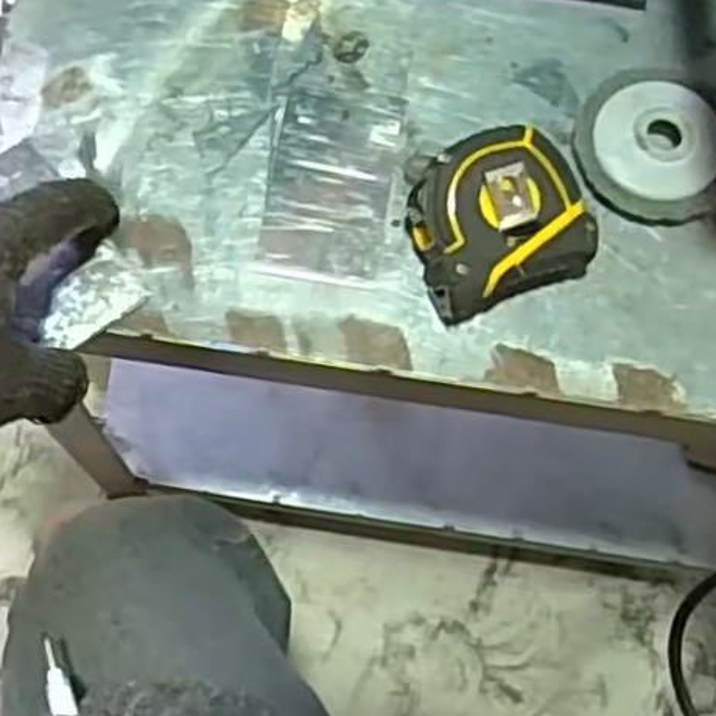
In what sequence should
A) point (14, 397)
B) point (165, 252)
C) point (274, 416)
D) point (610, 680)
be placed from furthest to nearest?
point (610, 680), point (274, 416), point (165, 252), point (14, 397)

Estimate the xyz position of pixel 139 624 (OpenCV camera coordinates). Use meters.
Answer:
(-0.093, 0.114, 0.431)

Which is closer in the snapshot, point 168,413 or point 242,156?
point 242,156

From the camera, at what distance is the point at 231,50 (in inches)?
19.73

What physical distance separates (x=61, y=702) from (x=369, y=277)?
0.22 metres

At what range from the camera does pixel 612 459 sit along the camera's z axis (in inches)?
33.59

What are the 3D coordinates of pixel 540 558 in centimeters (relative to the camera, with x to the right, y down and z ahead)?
(17.1, 18.7, 97.2)

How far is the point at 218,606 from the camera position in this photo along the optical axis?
0.45 metres

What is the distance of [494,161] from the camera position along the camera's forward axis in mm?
442

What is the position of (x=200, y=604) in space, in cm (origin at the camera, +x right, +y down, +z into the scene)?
(-6.9, 10.7, 44.2)

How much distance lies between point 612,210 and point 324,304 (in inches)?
5.51

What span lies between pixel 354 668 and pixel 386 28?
23.98 inches

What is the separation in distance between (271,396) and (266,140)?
1.236 feet

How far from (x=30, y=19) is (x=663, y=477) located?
597mm

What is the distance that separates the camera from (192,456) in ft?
2.77

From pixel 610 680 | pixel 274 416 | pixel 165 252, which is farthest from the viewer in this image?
pixel 610 680

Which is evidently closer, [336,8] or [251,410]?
[336,8]

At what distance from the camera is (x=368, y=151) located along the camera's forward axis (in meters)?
0.49

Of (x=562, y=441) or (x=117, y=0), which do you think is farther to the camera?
(x=562, y=441)

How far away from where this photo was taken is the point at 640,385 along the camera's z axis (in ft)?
1.52

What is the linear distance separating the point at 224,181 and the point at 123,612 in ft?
0.66

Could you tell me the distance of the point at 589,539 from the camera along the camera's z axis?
0.84 m

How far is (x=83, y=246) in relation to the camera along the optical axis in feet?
1.51
